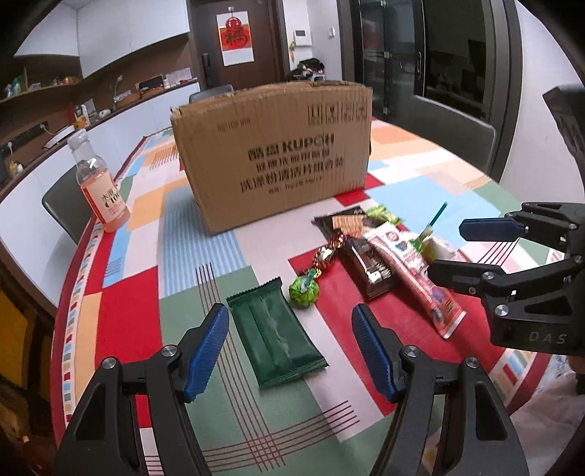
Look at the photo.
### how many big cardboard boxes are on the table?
There is one big cardboard box.

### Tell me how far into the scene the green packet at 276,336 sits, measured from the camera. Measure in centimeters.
16.7 cm

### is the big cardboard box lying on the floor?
No, it's on the table.

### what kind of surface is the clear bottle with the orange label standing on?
It's standing on the table with the colorful patchwork pattern.

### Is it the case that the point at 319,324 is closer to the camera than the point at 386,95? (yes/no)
Yes

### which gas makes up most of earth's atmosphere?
Nitrogen makes up most of Earth's atmosphere.

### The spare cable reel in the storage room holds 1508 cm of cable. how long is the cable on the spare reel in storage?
The spare reel holds 1508 cm of cable.

